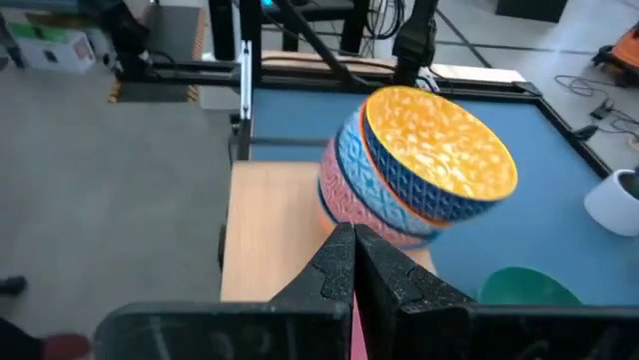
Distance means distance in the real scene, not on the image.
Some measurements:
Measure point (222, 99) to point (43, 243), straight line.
41.7 inches
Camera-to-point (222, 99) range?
72.2 inches
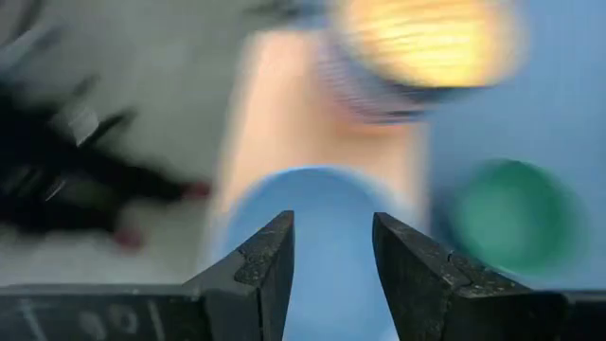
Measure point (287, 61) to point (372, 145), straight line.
5.4 inches
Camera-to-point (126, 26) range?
58.8 inches
